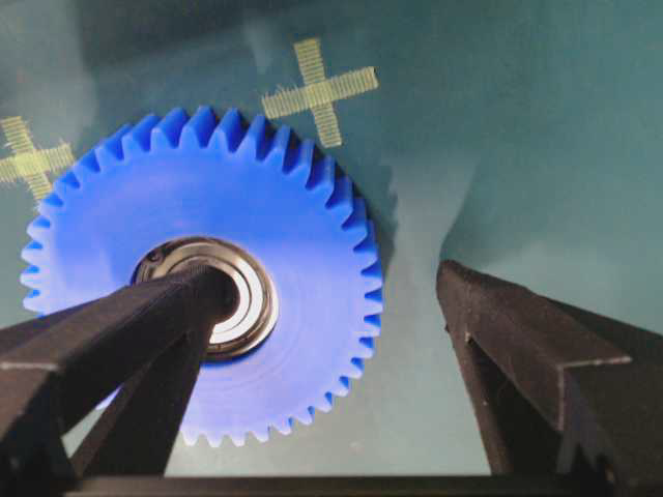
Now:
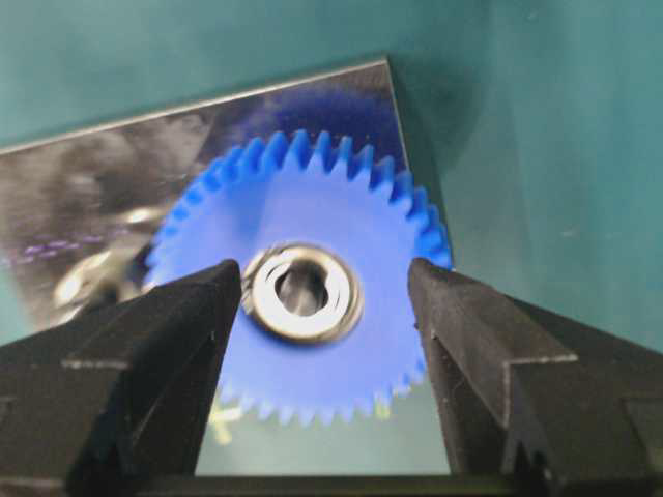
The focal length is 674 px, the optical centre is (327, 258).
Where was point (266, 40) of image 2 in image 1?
out of view
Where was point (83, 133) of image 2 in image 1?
out of view
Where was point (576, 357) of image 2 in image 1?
on the gripper
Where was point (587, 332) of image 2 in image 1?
on the gripper
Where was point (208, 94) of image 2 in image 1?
out of view
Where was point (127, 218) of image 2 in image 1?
out of view
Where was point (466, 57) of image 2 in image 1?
out of view
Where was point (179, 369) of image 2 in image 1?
on the gripper
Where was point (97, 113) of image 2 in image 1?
out of view
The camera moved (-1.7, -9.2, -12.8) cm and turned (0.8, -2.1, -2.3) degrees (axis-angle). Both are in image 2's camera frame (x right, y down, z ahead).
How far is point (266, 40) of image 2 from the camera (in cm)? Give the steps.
In image 1: out of view, so can't triangulate
Depth ≈ 22.9 cm
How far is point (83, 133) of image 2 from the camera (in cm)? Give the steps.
In image 1: out of view, so can't triangulate
Depth ≈ 22.5 cm
